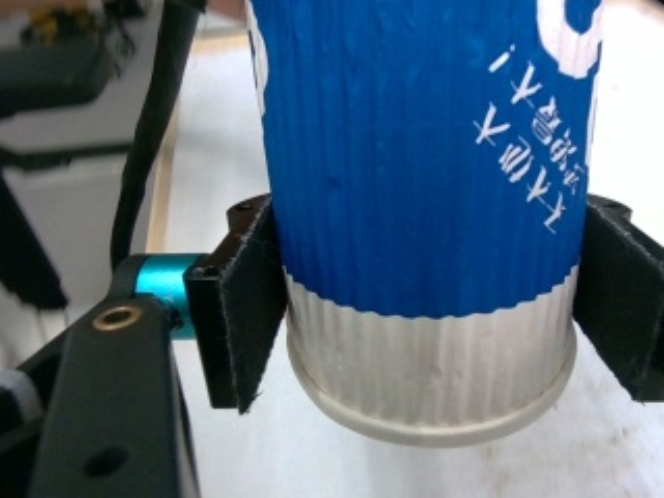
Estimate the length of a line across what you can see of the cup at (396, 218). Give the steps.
Actual size ≈ 5.9 cm
Edge pixels: (277, 218), (584, 218)
Apparent size = 584 − 277 = 307 px
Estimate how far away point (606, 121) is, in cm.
36.3
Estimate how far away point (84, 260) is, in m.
1.079
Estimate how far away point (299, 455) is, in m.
0.192
